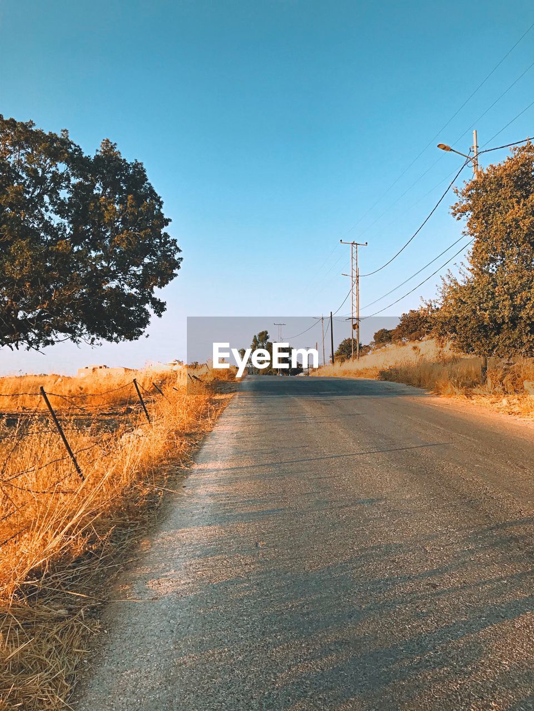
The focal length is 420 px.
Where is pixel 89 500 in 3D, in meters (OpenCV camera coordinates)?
(-1.55, 1.27, 3.70)

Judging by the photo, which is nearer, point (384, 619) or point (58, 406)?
point (384, 619)

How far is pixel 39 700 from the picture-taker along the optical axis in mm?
1830

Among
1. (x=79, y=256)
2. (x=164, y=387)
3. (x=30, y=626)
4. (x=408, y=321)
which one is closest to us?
(x=30, y=626)

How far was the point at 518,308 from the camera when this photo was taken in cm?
1041

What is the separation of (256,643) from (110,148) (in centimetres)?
1637

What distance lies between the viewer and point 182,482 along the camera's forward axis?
5.07m

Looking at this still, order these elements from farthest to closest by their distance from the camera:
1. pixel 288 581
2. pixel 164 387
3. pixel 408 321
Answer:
pixel 408 321, pixel 164 387, pixel 288 581

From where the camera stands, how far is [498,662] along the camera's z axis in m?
2.00

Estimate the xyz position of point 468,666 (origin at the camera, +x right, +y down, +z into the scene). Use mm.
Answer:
(938, 1455, 1975)

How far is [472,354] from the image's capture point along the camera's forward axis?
12859 millimetres

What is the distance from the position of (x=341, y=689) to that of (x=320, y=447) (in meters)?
4.67

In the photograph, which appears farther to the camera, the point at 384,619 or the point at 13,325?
the point at 13,325

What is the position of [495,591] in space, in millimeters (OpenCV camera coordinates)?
(1402, 1450, 2592)

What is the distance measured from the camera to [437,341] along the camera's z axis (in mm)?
13766

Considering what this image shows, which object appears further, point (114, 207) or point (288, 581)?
point (114, 207)

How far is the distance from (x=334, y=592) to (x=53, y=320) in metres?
12.5

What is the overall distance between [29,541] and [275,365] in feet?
195

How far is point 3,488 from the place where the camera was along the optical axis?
4.21m

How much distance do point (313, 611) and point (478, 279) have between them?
35.7ft

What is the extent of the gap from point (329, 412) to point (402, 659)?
8.09m

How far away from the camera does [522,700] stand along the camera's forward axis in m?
1.79

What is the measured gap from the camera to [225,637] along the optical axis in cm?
221
